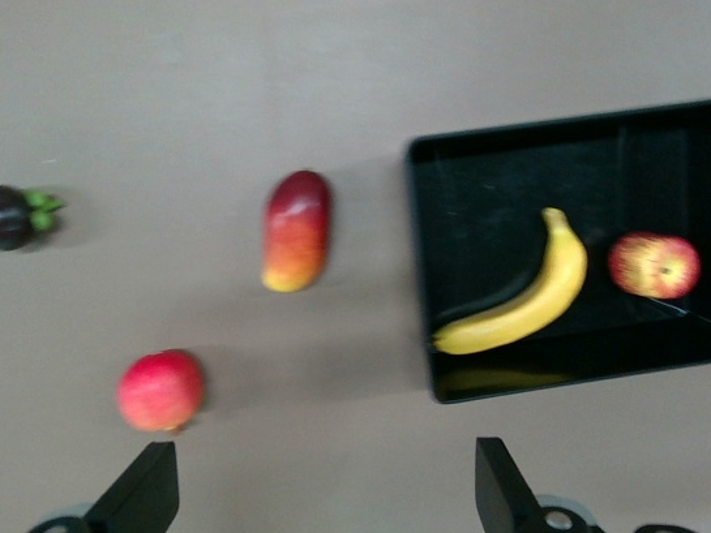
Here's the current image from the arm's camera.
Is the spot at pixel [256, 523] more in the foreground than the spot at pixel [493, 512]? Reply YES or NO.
NO
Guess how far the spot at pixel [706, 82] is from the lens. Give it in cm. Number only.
51.1
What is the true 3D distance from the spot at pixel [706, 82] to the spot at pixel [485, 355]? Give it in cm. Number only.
36.3
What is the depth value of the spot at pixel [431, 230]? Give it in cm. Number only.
53.1
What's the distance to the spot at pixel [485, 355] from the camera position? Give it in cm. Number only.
54.3
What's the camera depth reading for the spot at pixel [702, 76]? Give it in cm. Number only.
50.9
